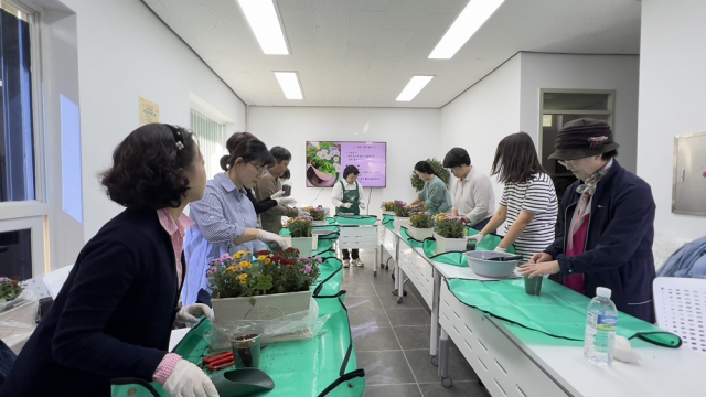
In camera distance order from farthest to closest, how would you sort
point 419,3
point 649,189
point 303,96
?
point 303,96, point 419,3, point 649,189

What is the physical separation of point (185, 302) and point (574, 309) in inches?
70.2

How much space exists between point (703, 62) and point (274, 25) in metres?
3.60

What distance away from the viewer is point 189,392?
774mm

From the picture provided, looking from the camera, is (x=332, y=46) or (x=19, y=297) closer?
(x=19, y=297)

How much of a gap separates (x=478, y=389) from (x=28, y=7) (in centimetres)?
371

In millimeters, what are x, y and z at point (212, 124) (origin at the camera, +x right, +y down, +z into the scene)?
(-2415, -1278, 5887)

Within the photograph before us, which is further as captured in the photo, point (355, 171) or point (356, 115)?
point (356, 115)

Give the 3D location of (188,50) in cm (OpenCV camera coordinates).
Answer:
(-196, -176, 407)

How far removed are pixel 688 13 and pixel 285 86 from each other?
4.90 meters

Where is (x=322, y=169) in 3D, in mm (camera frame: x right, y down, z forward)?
(-645, -622, 7293)

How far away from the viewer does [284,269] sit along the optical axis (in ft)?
3.82

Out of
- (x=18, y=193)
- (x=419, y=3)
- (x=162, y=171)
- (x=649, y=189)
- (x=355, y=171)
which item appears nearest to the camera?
(x=162, y=171)

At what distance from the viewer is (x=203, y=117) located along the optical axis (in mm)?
5391

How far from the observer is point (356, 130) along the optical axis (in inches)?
291

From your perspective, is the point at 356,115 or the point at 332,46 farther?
the point at 356,115

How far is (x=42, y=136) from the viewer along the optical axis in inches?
85.0

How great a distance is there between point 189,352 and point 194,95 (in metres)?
3.97

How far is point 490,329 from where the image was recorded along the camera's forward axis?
1.46 meters

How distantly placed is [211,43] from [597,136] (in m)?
3.99

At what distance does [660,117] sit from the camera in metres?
2.84

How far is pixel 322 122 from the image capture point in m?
7.34

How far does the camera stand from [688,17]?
260 cm
